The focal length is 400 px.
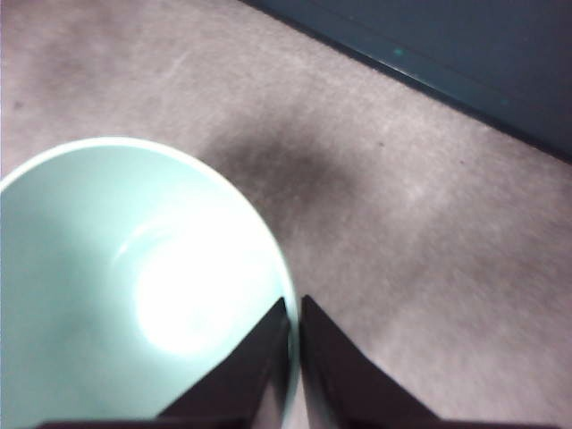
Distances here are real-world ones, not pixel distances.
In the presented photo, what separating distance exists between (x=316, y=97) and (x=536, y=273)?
4.67 inches

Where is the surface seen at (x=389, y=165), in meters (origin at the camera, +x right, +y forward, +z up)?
(0.042, 0.177, 0.021)

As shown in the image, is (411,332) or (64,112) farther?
(64,112)

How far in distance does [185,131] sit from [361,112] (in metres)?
0.086

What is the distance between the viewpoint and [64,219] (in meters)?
0.150

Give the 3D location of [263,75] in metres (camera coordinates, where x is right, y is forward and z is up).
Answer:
(-0.014, 0.193, 0.066)

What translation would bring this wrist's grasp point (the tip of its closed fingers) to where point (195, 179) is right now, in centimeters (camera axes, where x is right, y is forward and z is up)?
(-3.5, 1.7, 4.2)

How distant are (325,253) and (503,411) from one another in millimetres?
93

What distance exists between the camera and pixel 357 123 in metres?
0.181

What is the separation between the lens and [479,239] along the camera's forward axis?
0.547 feet

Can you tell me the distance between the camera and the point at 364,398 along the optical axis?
7.1cm

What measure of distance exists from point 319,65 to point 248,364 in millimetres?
146

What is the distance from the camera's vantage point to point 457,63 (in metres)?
0.171

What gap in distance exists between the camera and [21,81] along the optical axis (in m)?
0.223

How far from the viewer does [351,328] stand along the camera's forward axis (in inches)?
6.86

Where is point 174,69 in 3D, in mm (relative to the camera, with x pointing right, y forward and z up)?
(-60, 204, 73)

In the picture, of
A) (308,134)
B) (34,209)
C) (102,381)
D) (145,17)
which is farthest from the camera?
(145,17)

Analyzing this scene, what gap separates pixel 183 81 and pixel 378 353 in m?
0.158

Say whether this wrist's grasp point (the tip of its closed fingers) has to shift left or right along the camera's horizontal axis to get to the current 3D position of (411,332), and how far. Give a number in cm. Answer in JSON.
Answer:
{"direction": "right", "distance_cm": 4.8}

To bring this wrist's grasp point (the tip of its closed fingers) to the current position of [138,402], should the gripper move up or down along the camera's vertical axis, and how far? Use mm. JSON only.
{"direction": "down", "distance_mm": 45}

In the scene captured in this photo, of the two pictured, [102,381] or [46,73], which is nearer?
[102,381]

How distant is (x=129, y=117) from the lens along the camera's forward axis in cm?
20.6

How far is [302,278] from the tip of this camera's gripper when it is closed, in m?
0.057

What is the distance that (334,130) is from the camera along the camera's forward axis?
184mm

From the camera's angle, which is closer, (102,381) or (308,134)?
(102,381)

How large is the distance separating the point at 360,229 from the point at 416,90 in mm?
65

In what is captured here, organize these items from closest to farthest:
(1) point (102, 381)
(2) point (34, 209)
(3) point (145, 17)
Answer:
(2) point (34, 209) → (1) point (102, 381) → (3) point (145, 17)
